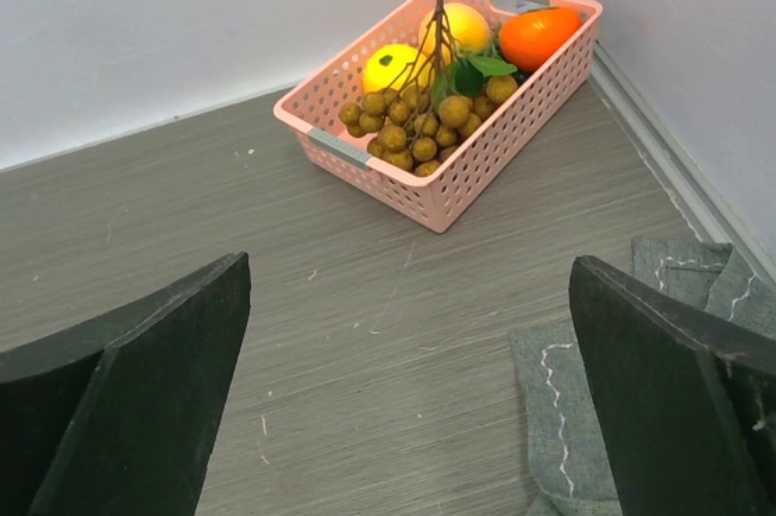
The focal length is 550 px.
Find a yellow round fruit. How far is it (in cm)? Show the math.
Pixel: (390, 64)
Edge pixels: (364, 70), (422, 64)
Apparent size = √((422 − 364)² + (70 − 64)²) = 58 px
Actual size ≈ 6.2 cm
Depth = focal length × actual size ÷ apparent size = 550 × 6.2 ÷ 58 = 58.8 cm
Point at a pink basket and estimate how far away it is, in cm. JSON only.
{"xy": [433, 200], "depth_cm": 45.9}
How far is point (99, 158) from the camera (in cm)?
69.2
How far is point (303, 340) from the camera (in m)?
0.46
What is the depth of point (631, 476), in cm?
10.7
